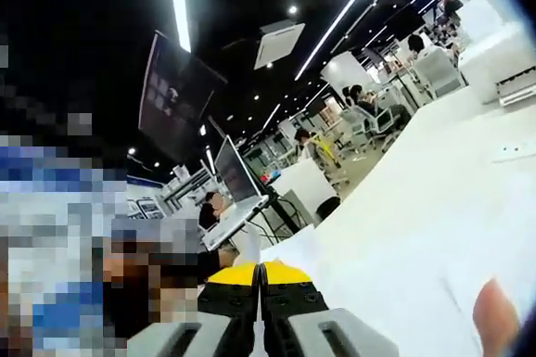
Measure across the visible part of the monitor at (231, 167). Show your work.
True span ≈ 21.9 cm
Endpoints: (221, 149), (247, 197)
Span in pixels = √((247 - 221)² + (197 - 149)²) = 55 px
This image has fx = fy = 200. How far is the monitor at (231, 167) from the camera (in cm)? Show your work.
Depth = focal length × true span / span in pixels = 200 × 21.9 / 55 = 79.6 cm
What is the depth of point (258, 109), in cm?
463.9
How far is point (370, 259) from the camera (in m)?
0.270
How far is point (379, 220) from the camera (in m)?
0.342
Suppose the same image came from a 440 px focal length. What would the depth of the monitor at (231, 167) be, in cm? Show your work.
Depth = focal length × true span / span in pixels = 440 × 21.9 / 55 = 175.2 cm
